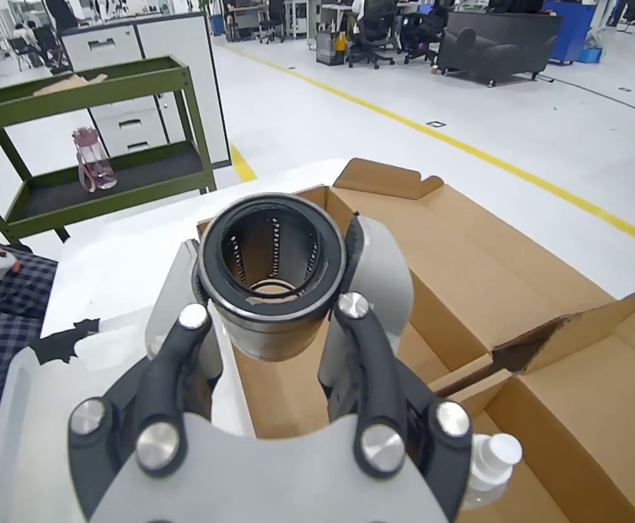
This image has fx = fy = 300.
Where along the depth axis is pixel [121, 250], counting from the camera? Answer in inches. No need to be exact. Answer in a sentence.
The distance from the camera to pixel [121, 250] is 19 in.
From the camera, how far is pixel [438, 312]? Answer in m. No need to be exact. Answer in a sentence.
Relative to the camera, pixel [438, 312] sits at a depth of 0.32 m.
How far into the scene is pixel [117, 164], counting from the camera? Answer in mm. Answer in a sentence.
Seen from the camera, pixel [117, 164] lies at a depth of 1041 mm.
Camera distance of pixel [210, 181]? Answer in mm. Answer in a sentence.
The estimated depth of pixel [210, 181] from the camera is 968 mm.
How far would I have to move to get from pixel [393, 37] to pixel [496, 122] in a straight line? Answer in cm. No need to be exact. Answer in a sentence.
A straight line from pixel [393, 37] to pixel [496, 122] would be 229 cm long.
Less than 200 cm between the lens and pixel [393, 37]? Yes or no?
No.
